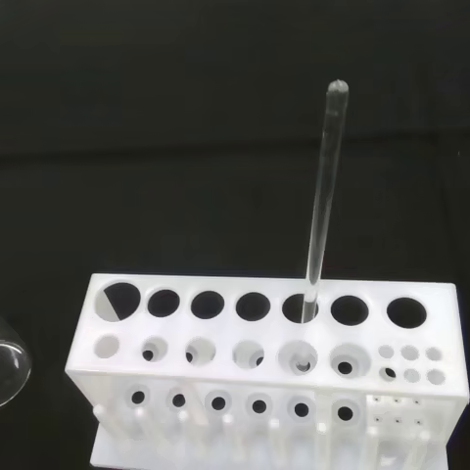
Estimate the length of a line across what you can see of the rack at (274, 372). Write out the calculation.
Real span ≈ 22.6 cm
Opposite edges: (65, 370), (467, 379)
Apparent span = √((467 − 65)² + (379 − 370)²) = 402 px
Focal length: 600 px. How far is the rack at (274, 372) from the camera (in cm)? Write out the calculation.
Distance = focal length × real span / apparent span = 600 × 22.6 / 402 = 33.7 cm
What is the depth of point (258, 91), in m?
0.618
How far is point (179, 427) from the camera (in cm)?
39.7
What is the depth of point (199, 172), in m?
0.563
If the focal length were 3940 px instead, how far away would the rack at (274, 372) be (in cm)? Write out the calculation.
Distance = focal length × real span / apparent span = 3940 × 22.6 / 402 = 221.5 cm
